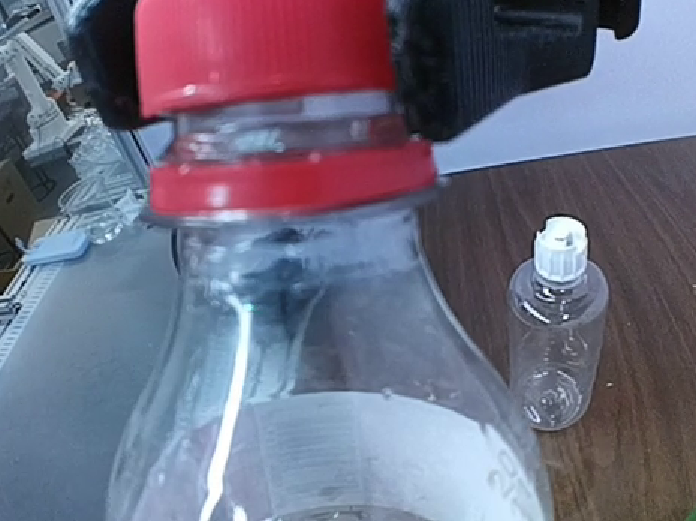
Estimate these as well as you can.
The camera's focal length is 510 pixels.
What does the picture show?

A black gripper holds a clear bottle by its red cap, with a smaller white-capped clear bottle standing on a brown surface nearby.

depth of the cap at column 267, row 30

The cap at column 267, row 30 sits about 0.045 meters away.

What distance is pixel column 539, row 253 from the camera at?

0.291 meters or so.

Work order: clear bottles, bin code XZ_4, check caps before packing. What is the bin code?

XZ_4

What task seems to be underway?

Gripping a bottle by its cap

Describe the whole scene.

A black gripper holds the red cap of a clear bottle close to the camera. To the right, a smaller clear bottle with a white cap stands on a dark wood-look surface. On the left are a grey surface, a light blue object and some clear plastic items, with white equipment in the background.

